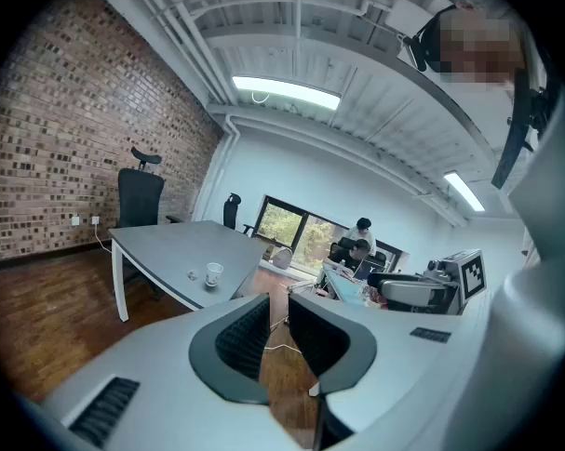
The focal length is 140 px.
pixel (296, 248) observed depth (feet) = 9.7
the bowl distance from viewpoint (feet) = No bowl visible.
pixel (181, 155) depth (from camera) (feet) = 5.9
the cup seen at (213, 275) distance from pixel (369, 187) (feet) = 10.1
